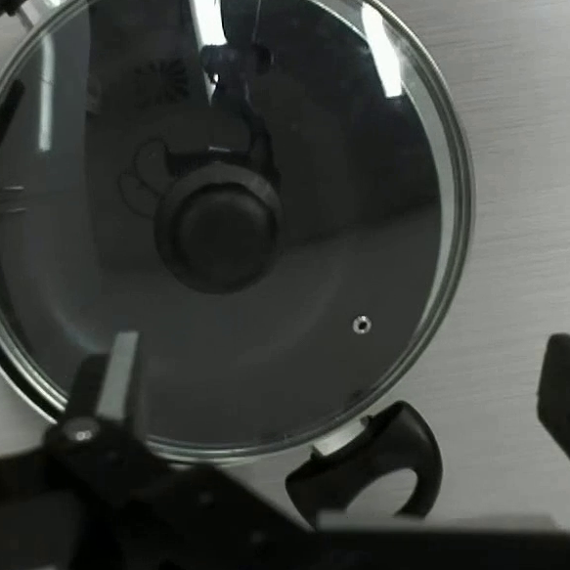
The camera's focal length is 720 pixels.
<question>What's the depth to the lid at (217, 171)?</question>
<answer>30.7 cm</answer>
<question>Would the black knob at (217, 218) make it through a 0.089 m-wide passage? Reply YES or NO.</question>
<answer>YES</answer>
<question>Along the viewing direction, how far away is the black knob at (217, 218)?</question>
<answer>29.6 cm</answer>
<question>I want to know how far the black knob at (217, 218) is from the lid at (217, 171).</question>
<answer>2.3 cm</answer>
